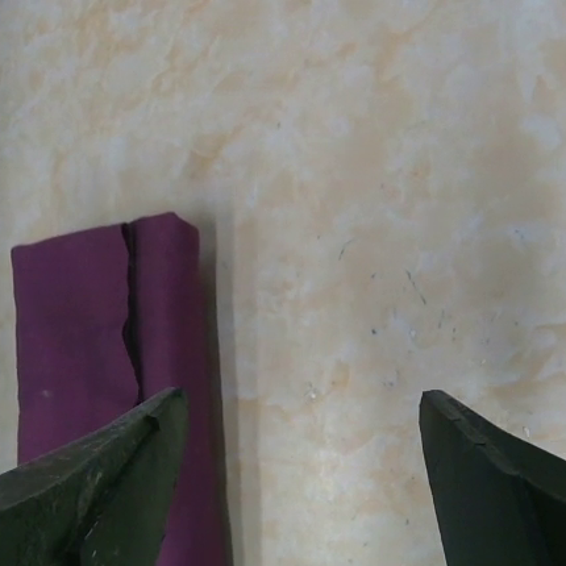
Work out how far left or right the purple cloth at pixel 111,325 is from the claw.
Left: 5.5 in

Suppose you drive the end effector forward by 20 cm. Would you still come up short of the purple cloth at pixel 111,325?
No

